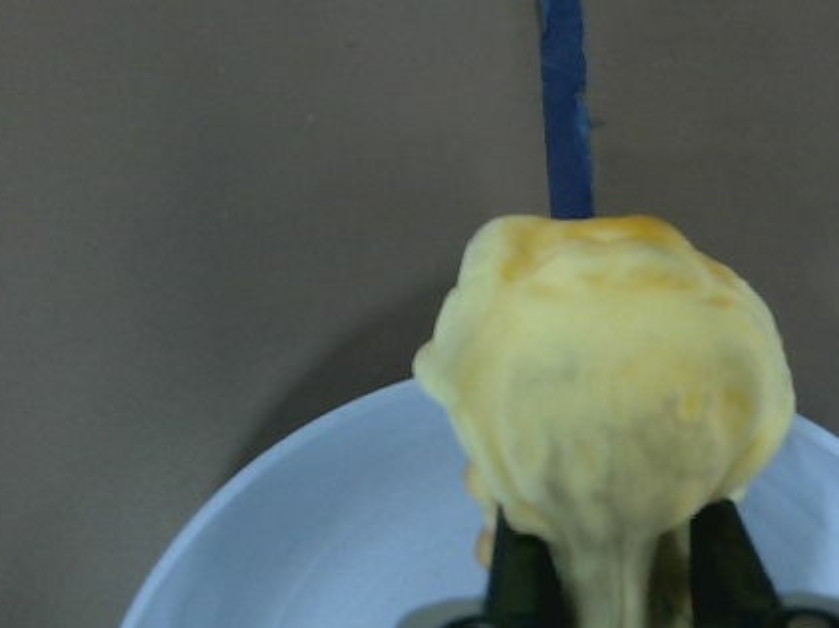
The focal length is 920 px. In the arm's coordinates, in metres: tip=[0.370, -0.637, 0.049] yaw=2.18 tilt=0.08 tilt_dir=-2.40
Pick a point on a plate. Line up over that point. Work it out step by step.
Plate: at (346, 529)
Going straight down, the gripper lands at: (617, 561)
Offset right in the picture: about -0.057 m
Offset up in the picture: about -0.009 m (as if seen from straight overhead; perspective puts the point's pixel above the landing spot)
Picture right, in the arm's axes = (cos(yaw), sin(yaw)) = (cos(2.18), sin(2.18)) = (-0.572, 0.820)
Picture up, in the arm's axes = (-sin(yaw), cos(yaw)) = (-0.820, -0.572)
Move = offset right * picture right + offset up * picture up = -0.057 * (-0.572, 0.820) + (-0.009) * (-0.820, -0.572) = (0.040, -0.042) m
Target = tip + move = (0.370, -0.637) + (0.040, -0.042) = (0.410, -0.679) m
Distance to move = sqrt(0.040^2 + (-0.042)^2) = 0.058 m
Lined up to begin with (within 0.02 m)? 0.058 >= 0.02, so no
